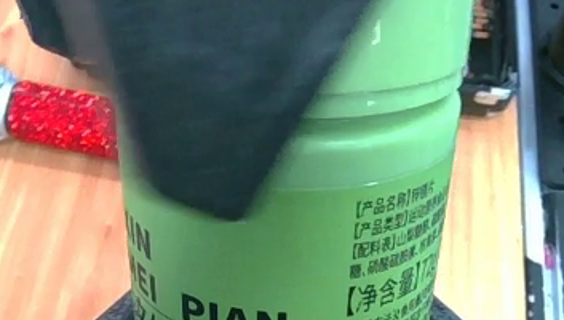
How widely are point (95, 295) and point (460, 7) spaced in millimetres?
370

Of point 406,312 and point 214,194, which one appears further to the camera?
point 406,312

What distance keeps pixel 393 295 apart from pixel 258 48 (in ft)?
0.15

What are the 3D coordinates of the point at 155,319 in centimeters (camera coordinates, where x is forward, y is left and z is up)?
(9.8, 1.8, -2.3)

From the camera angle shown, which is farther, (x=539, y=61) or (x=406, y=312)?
(x=539, y=61)

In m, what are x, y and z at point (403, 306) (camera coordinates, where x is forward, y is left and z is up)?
(0.095, -0.017, -0.021)

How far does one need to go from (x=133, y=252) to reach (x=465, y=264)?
357 mm

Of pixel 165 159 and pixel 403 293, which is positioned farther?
pixel 403 293

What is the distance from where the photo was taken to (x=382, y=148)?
8.1cm

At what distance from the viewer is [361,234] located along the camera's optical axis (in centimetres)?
8.5

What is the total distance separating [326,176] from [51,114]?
0.39 meters

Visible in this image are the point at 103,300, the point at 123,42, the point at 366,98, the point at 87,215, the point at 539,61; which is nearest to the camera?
the point at 123,42

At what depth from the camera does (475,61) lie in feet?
1.56

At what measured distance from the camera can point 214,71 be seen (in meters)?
0.06

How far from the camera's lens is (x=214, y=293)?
0.290 ft

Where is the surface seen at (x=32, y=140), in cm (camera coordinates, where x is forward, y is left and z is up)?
(44.3, 15.9, 1.2)

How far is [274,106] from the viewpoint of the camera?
6.4 cm

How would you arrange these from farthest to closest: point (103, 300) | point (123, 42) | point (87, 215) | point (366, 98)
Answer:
point (87, 215) > point (103, 300) > point (366, 98) > point (123, 42)

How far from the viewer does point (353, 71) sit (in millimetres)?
76

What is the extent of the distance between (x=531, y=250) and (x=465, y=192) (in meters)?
0.06

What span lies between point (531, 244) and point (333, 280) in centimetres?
37.9

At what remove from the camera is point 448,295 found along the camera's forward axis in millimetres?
414

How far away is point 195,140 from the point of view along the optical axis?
62mm
